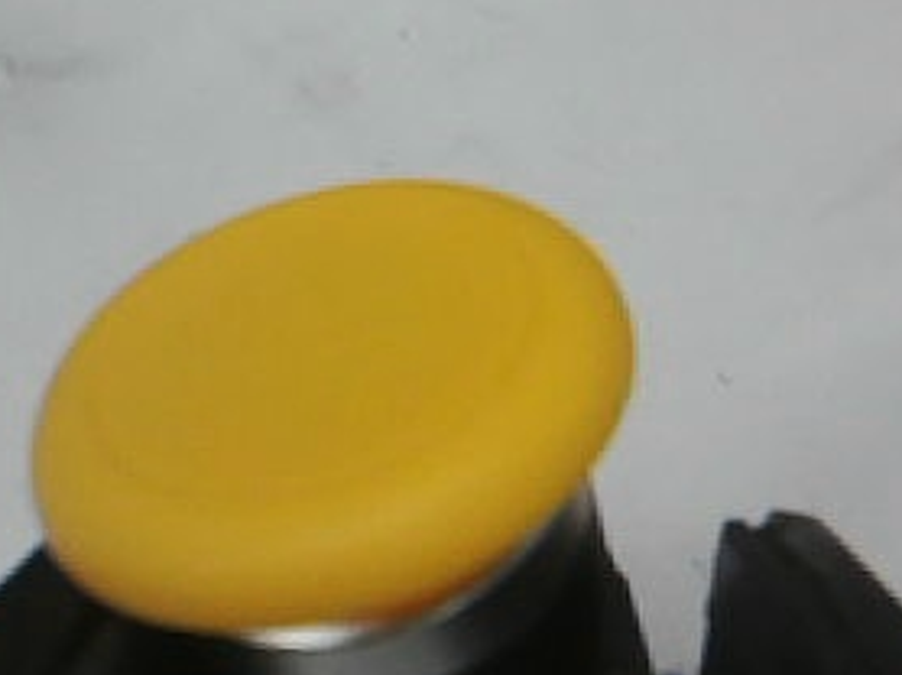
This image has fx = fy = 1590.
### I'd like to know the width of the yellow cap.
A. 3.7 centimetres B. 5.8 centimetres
A

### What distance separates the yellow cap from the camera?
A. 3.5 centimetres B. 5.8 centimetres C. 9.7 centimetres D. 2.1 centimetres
C

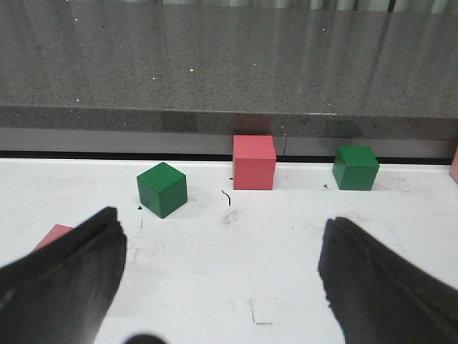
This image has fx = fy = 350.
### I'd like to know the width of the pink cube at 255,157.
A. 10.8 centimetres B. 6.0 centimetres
B

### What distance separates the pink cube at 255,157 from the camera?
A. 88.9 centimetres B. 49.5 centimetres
B

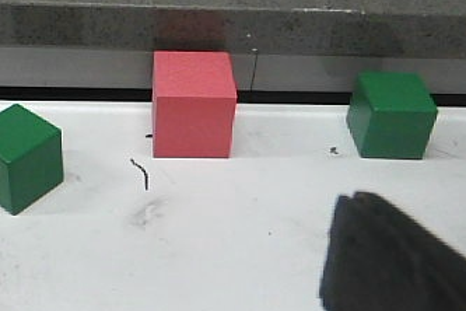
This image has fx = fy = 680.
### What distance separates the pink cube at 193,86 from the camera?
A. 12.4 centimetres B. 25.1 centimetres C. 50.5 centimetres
C

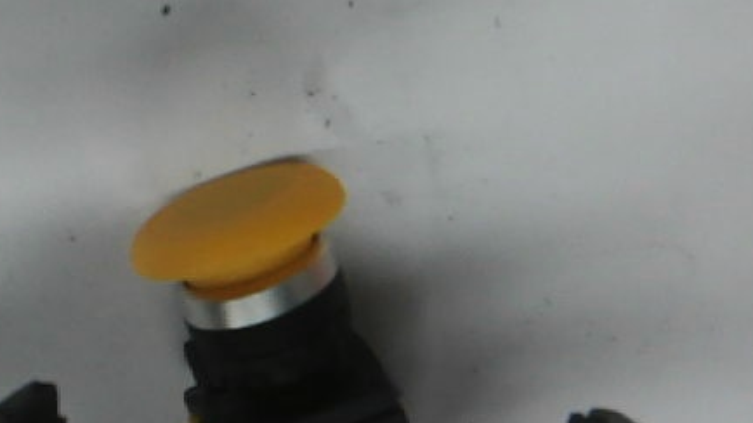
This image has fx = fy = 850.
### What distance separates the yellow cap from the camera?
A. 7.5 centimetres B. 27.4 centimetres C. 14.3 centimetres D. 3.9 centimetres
C

